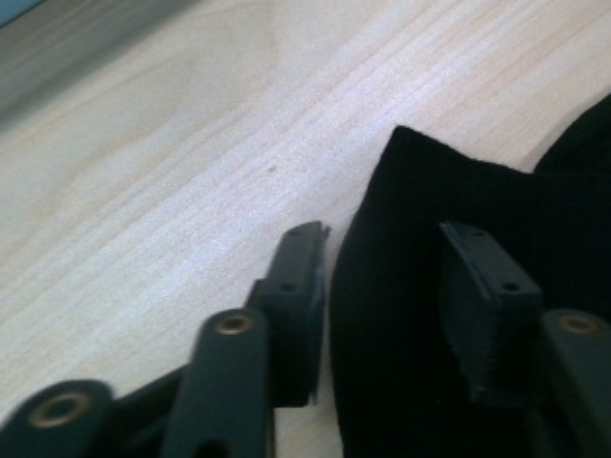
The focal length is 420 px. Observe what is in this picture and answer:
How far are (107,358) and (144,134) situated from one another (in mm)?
65

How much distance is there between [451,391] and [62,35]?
146 millimetres

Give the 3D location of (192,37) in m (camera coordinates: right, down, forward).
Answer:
(-0.034, -0.058, 0.131)

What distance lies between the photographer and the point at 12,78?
5.14 inches

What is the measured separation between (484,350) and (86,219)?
11.2 cm

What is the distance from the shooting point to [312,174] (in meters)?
0.126

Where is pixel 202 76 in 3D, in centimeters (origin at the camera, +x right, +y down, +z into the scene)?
(-3.1, -4.6, 12.9)

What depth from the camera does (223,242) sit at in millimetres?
125

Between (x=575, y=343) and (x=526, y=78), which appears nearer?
(x=575, y=343)

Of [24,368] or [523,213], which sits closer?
[523,213]

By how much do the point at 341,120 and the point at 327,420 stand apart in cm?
8.5

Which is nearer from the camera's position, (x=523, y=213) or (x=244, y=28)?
(x=523, y=213)

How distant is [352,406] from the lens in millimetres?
95

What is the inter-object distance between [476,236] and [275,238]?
58mm

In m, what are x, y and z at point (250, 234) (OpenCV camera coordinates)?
(-0.016, 0.002, 0.125)

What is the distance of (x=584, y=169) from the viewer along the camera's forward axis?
100 millimetres

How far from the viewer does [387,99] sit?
0.127m

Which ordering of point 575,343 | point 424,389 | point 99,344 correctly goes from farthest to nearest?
point 99,344, point 424,389, point 575,343

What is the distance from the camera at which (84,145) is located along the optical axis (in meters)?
0.128

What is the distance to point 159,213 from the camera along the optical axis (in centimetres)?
12.6

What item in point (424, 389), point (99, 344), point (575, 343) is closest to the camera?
point (575, 343)

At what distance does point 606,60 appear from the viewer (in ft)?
0.416

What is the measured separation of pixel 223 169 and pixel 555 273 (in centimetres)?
9.4
